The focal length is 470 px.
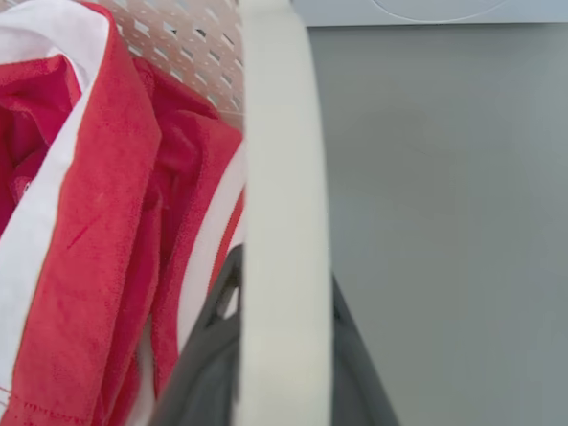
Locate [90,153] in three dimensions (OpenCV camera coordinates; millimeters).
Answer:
(-62, -19, 149)

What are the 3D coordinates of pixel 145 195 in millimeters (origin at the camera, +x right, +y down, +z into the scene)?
(-50, -6, 169)

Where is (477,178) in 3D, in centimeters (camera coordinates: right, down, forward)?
(15.6, -2.8, 38.6)

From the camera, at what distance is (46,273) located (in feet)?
0.47

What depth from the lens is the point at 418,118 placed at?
394 mm

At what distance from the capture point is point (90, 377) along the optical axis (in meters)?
0.14

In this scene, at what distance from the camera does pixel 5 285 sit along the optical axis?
142 millimetres

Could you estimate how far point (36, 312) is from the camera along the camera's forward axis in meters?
0.14

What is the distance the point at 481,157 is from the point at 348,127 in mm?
110

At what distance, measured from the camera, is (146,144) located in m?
0.16

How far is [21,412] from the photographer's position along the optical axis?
13.6 centimetres

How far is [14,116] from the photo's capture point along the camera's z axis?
7.01 inches

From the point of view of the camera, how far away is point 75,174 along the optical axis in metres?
0.15
